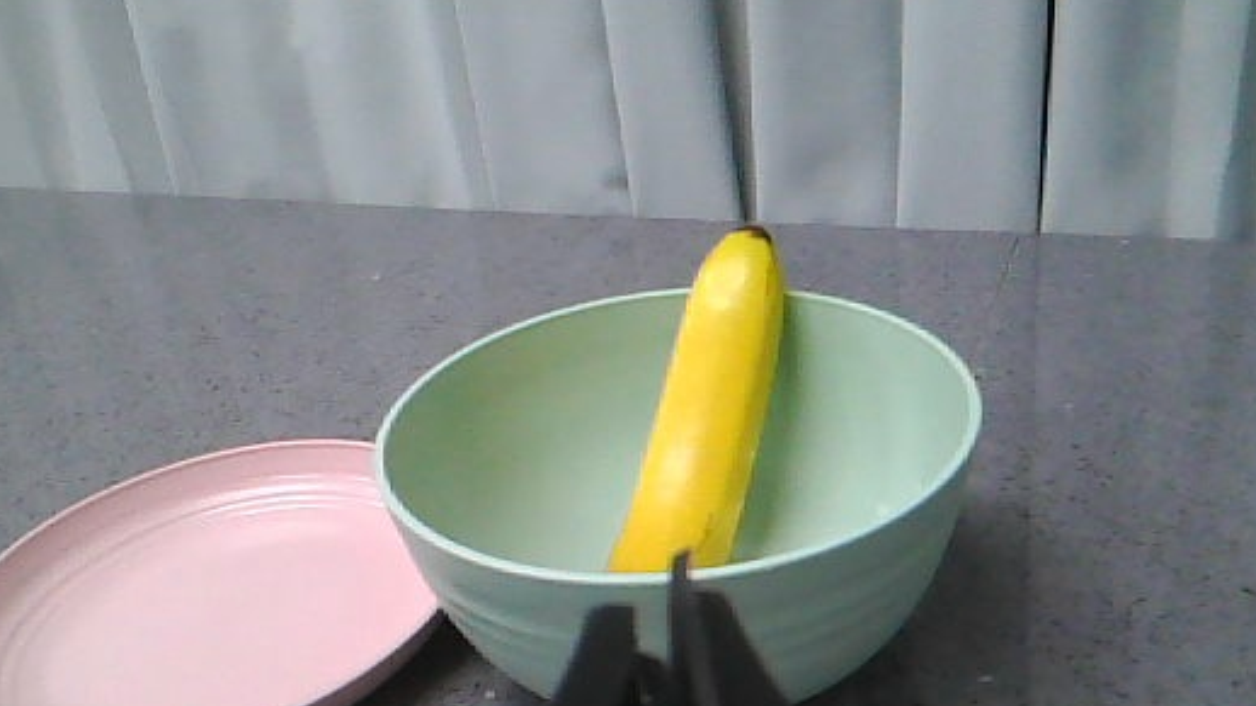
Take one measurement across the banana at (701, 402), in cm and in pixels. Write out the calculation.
Actual size: about 3.8 cm
Endpoints: (662, 391), (762, 421)
Size in pixels = sqrt((762 - 662)^2 + (421 - 391)^2) = 104 px
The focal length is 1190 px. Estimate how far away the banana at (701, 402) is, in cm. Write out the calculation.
Distance = focal length * actual size / size in pixels = 1190 * 3.8 / 104 = 43.5 cm
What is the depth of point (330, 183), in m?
0.985
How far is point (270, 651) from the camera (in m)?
0.449
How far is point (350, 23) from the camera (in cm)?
90.9
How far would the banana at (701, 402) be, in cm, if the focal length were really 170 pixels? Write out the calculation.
Distance = focal length * actual size / size in pixels = 170 * 3.8 / 104 = 6.2 cm
